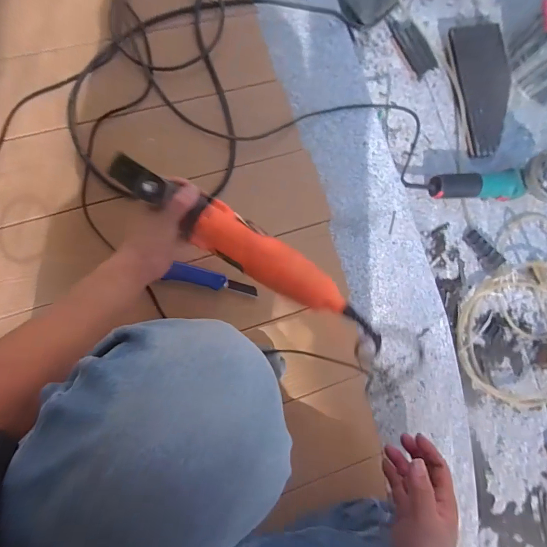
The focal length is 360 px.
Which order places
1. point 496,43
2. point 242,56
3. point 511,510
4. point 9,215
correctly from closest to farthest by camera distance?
point 9,215
point 242,56
point 511,510
point 496,43

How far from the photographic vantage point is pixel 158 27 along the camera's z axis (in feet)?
2.278

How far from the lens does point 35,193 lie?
2.105ft

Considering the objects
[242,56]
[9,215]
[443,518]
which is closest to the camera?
[443,518]

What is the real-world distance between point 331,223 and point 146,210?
1.316 feet

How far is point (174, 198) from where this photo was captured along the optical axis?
1.426 feet

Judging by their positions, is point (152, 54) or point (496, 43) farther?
point (496, 43)

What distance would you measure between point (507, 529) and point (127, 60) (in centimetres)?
128.9

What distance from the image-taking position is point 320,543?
49.4 centimetres

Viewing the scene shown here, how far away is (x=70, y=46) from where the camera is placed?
683 millimetres

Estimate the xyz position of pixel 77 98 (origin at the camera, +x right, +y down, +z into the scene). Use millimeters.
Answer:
(-365, -327, 669)

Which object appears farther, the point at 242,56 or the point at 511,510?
the point at 511,510

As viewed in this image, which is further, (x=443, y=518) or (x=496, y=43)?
(x=496, y=43)

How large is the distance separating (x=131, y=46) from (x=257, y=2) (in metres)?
0.284

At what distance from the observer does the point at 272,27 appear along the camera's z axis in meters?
0.769

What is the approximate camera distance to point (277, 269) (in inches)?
16.80

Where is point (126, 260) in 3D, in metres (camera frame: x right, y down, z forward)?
(-0.174, -0.016, 0.424)

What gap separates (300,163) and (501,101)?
585mm

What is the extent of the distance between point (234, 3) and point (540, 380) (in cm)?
107.5

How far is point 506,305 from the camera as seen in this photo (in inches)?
33.78

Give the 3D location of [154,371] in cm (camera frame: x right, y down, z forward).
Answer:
(-6.3, 5.2, 19.1)

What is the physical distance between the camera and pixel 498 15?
0.938 metres

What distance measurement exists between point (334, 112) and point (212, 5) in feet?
1.048
